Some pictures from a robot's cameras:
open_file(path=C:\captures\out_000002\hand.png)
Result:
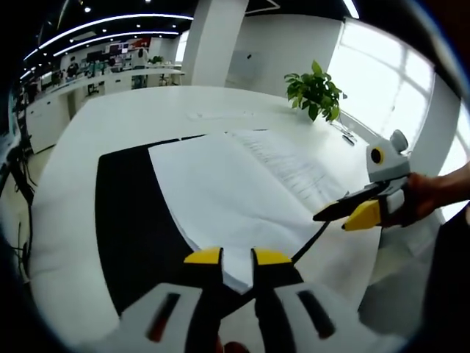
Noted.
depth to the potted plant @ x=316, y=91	70.7cm
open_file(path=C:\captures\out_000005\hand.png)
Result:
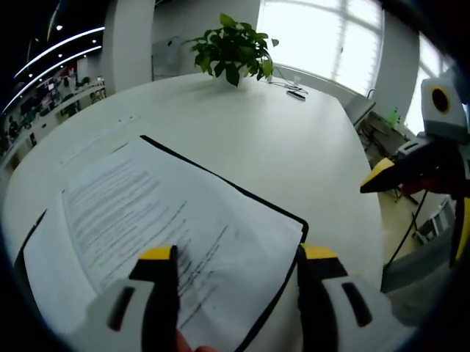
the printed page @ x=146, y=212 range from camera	13.7cm
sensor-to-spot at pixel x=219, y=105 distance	40.9cm
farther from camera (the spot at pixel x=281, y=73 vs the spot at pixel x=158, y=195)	the spot at pixel x=281, y=73
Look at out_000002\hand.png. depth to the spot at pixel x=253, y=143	36.4cm
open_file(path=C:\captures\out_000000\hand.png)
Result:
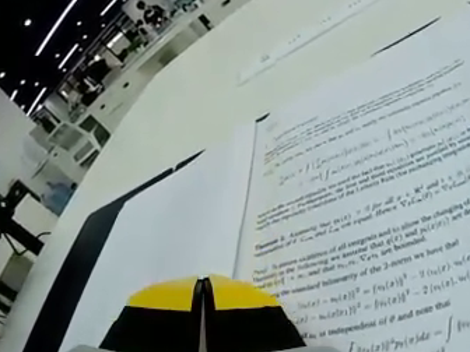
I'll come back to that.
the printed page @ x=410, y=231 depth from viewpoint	9.3cm
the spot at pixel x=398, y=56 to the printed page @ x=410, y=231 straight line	12.5cm
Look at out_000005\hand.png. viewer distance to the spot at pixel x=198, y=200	15.6cm
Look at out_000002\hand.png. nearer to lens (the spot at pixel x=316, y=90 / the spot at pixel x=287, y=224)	the spot at pixel x=287, y=224
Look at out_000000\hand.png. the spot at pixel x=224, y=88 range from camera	36.4cm
